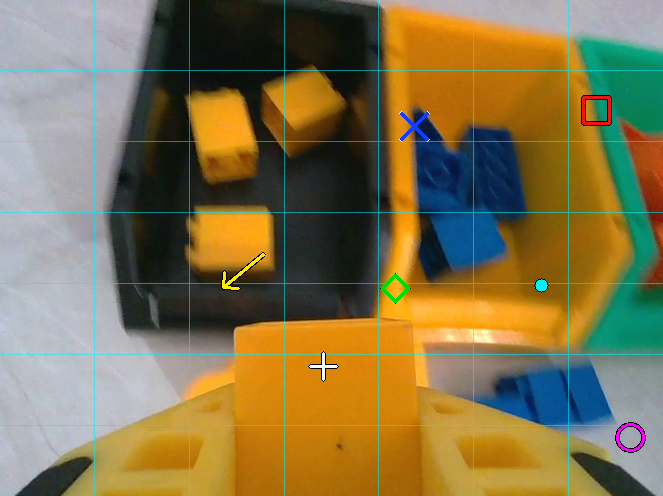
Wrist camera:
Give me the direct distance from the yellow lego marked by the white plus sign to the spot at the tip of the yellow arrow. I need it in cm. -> Approx. 14.4 cm.
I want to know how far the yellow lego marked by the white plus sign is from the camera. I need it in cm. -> Approx. 7.0 cm.
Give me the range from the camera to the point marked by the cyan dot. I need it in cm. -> Approx. 26.4 cm.
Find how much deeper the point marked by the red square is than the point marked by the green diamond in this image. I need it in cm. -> Approx. 3.6 cm.
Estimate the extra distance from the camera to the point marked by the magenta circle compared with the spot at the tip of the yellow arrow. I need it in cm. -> Approx. 5.5 cm.
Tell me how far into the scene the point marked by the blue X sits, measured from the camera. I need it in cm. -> Approx. 27.9 cm.
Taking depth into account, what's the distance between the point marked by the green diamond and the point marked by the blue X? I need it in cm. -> Approx. 12.5 cm.
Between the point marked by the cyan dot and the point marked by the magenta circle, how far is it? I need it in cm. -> Approx. 10.6 cm.
